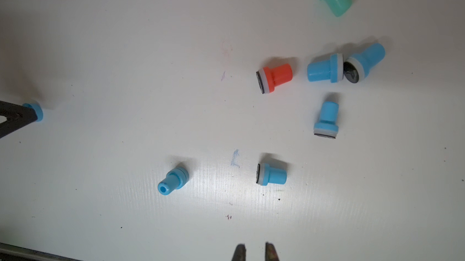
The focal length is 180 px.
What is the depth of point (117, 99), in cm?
24.7
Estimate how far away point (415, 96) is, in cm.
20.1
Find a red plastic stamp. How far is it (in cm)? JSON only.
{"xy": [274, 77], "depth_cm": 19.9}
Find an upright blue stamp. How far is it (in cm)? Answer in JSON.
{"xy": [173, 180], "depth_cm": 23.8}
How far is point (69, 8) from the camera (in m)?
0.23
